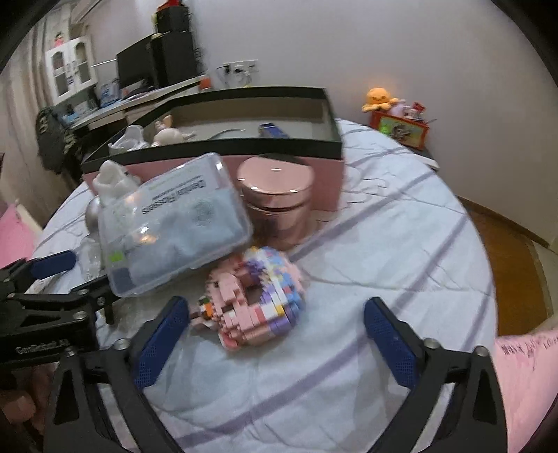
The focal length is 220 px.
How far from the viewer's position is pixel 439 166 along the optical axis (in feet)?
3.690

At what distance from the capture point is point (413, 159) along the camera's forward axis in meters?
0.229

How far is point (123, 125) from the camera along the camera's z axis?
4.849 ft

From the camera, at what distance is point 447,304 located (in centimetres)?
10.5

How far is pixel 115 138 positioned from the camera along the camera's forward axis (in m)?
0.208

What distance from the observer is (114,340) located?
9.9 centimetres

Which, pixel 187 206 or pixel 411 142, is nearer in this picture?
pixel 187 206

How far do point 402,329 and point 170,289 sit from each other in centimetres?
13.4

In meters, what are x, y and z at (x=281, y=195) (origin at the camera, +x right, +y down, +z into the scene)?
(0.004, -0.024, 0.115)

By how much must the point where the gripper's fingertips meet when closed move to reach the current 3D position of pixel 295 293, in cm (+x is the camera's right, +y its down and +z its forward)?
(0.9, -1.0, -2.7)

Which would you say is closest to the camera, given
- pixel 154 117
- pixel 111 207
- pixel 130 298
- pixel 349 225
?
pixel 111 207

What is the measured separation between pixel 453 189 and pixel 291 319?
5.849ft

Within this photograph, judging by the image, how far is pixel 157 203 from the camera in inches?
4.13

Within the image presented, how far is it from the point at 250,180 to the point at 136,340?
101 mm

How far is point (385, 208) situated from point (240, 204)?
127 millimetres

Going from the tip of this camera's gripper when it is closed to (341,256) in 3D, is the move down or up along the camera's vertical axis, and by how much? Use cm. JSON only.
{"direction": "up", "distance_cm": 2.5}

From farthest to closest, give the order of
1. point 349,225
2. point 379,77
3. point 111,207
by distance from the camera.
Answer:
point 379,77 → point 349,225 → point 111,207

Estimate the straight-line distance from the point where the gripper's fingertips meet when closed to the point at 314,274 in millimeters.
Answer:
28

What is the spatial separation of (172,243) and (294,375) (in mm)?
91

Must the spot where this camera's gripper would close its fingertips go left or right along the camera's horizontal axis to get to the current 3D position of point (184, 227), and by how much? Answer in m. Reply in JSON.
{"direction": "left", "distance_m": 0.048}

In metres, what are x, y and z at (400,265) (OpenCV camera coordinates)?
(0.087, 0.018, 0.130)

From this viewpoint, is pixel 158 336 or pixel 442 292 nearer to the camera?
pixel 158 336

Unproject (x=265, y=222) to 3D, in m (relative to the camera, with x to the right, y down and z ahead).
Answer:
(-0.005, -0.010, 0.127)

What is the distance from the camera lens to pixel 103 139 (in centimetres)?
127.4

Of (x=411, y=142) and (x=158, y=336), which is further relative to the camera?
(x=411, y=142)

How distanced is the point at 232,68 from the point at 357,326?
61.09 inches

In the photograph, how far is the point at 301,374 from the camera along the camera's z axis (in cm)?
9.1
